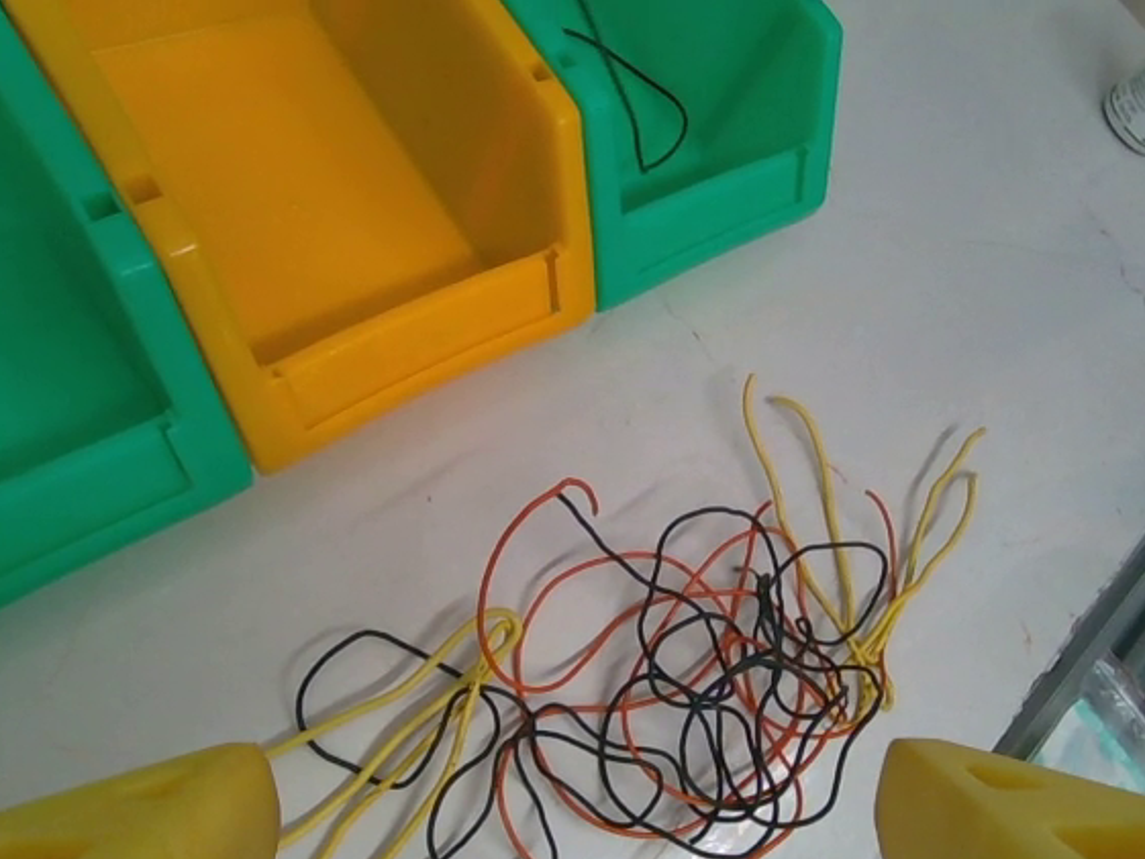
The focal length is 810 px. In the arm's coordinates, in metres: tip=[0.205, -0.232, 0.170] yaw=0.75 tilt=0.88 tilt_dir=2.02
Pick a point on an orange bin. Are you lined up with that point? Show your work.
Orange bin: at (350, 170)
Spot straight below the gripper: (399, 795)
Error right in the image ≈ -0.032 m
Error up in the image ≈ 0.210 m
Image right, in the arm's axes = (cos(yaw), sin(yaw)) = (cos(0.75), sin(0.75)) = (0.732, 0.682)
Image up, in the arm's axes = (-sin(yaw), cos(yaw)) = (-0.682, 0.732)
Move = error right × image right + error up × image up = -0.032 × (0.732, 0.682) + 0.210 × (-0.682, 0.732) = (-0.167, 0.132) m
New position = tip + move = (0.205, -0.232) + (-0.167, 0.132) = (0.038, -0.100) m
Distance to move = √((-0.167)² + 0.132²) = 0.213 m
Lined up (within 0.02 m)? 0.213 ≥ 0.02, so no
